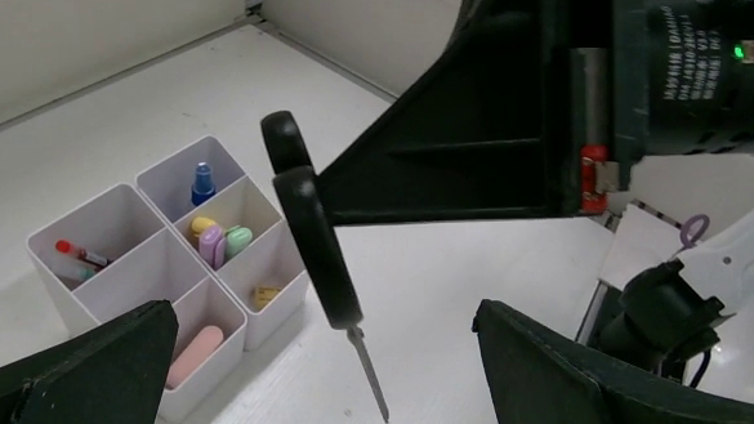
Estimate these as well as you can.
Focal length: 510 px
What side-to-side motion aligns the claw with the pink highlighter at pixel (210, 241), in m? left: 0.106 m
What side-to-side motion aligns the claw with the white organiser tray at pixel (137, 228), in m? left: 0.181 m
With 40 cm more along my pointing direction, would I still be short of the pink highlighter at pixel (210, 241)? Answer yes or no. no
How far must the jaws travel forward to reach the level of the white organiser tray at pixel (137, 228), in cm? roughly 22.3 cm
